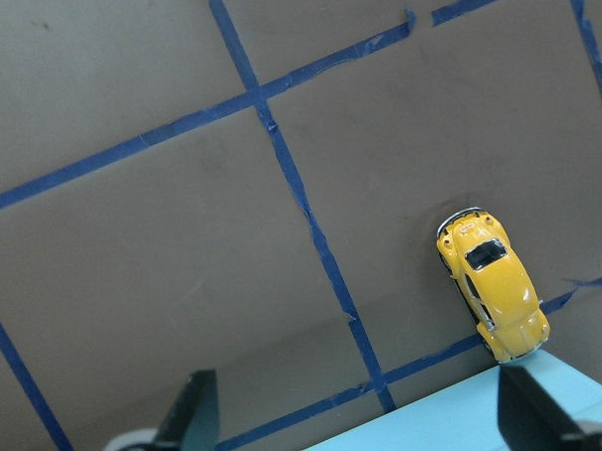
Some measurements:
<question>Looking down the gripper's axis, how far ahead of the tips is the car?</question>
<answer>roughly 0.127 m</answer>
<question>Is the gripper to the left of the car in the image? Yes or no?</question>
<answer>yes</answer>
